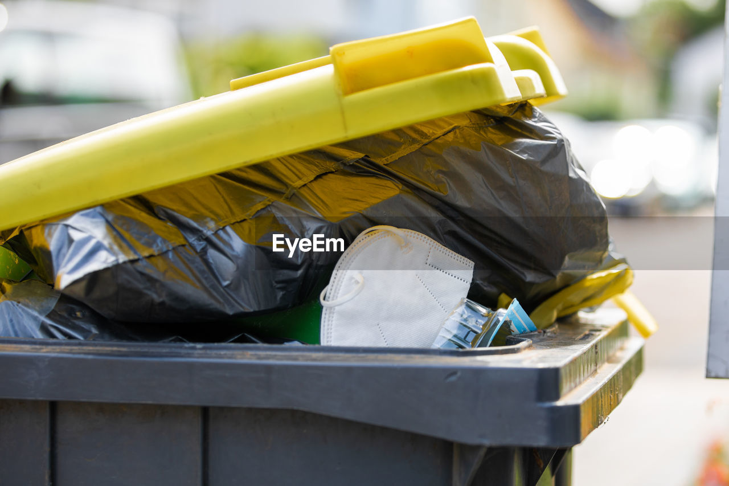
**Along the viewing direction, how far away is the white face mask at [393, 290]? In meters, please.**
0.758 meters

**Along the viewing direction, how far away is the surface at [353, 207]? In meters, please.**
0.765 meters

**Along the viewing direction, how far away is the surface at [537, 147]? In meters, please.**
0.797 meters

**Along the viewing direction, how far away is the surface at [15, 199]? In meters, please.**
0.732 meters

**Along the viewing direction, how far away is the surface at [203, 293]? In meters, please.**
0.729 meters

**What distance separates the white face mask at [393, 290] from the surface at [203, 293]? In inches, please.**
5.2 inches

